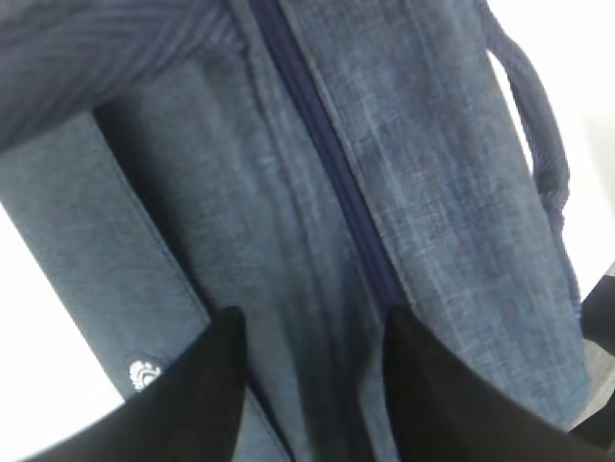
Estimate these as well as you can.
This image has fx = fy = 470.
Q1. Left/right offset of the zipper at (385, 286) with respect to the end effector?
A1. right 0.017 m

